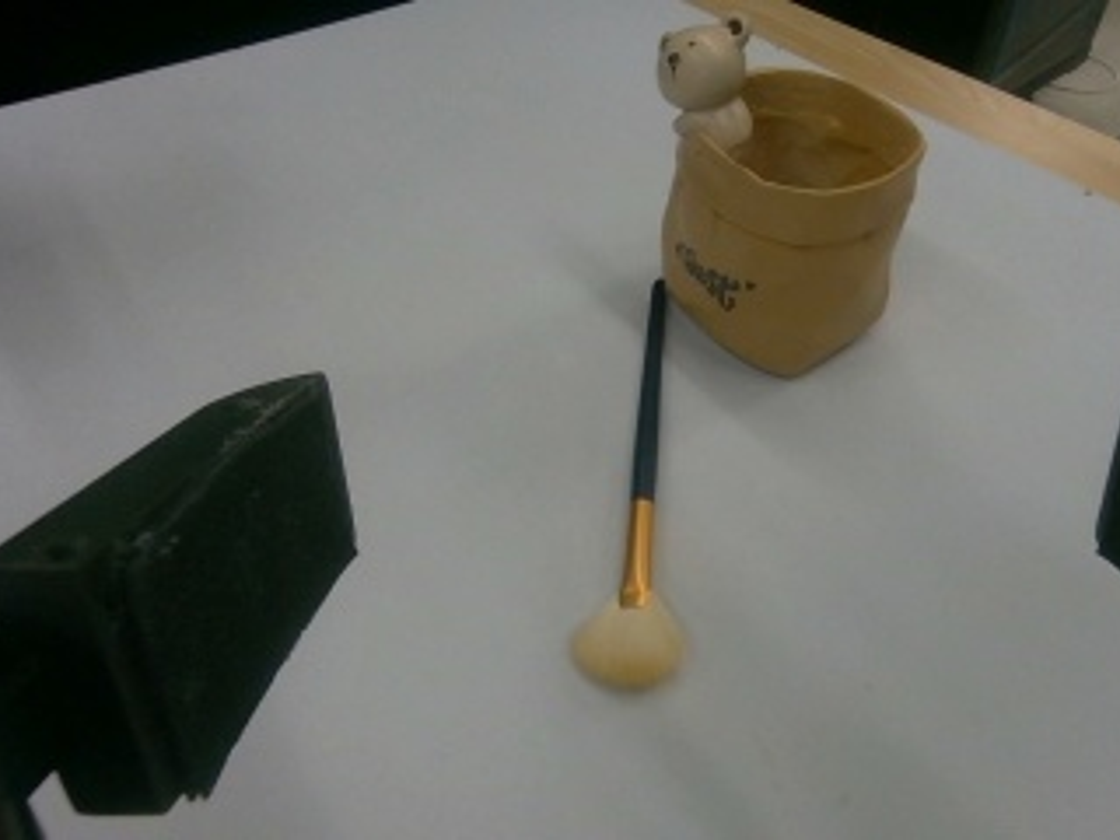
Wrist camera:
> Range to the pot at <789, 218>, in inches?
8.7 in
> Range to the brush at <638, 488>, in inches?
9.2 in
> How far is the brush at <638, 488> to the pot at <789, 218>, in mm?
92 mm
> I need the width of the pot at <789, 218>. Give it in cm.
7.3 cm
